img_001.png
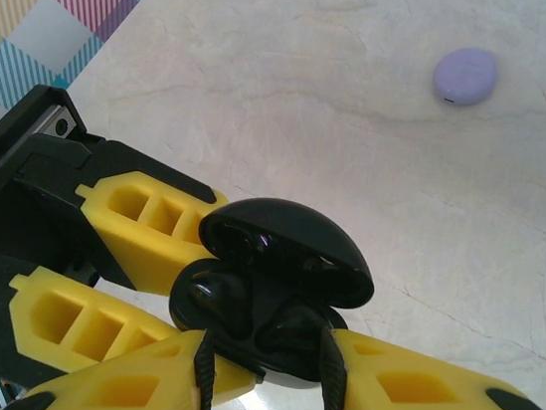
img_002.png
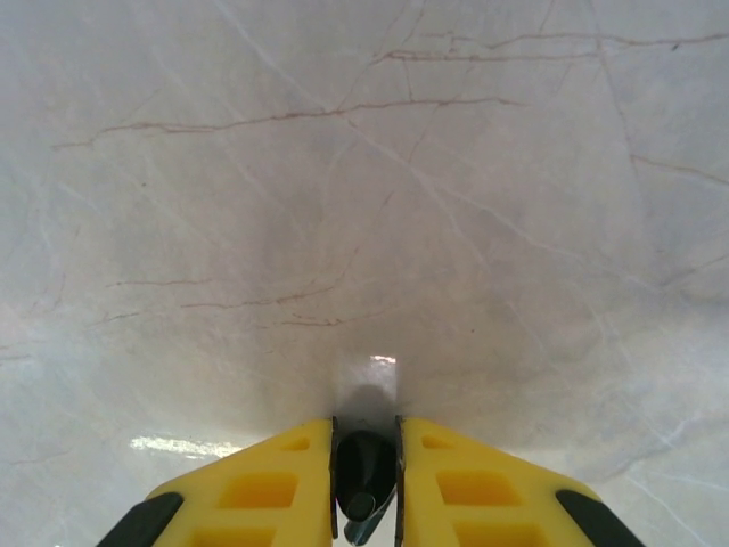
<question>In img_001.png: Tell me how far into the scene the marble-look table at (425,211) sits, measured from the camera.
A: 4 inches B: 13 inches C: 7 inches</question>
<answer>B</answer>
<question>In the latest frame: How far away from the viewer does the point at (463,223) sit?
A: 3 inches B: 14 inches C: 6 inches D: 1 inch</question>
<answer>A</answer>
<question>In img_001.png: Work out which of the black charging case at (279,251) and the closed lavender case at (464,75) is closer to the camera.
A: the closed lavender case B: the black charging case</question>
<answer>B</answer>
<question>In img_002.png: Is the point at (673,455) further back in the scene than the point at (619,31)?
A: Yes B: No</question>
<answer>A</answer>
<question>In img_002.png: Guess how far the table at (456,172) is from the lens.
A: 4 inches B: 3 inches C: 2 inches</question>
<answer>B</answer>
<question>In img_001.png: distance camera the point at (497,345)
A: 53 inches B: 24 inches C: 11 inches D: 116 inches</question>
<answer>C</answer>
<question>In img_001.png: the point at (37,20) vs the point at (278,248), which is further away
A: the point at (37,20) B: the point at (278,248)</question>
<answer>A</answer>
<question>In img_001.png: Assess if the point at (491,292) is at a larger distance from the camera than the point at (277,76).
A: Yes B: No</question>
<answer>B</answer>
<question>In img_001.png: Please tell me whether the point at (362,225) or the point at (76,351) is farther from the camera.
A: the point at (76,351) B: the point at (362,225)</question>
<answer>B</answer>
